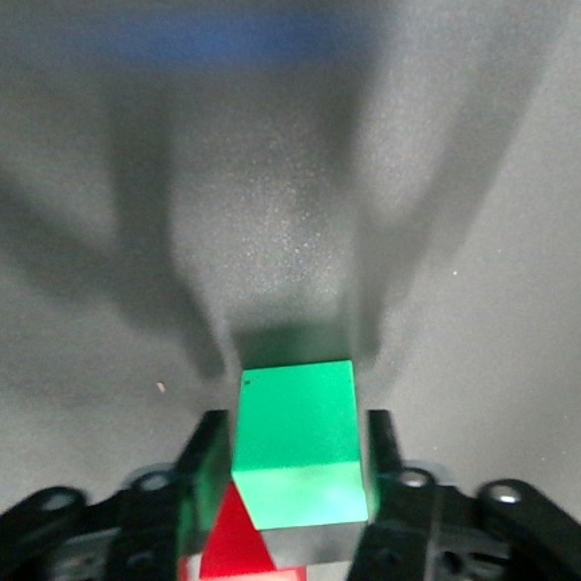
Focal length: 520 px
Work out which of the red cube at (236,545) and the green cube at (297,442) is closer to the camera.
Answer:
The green cube.
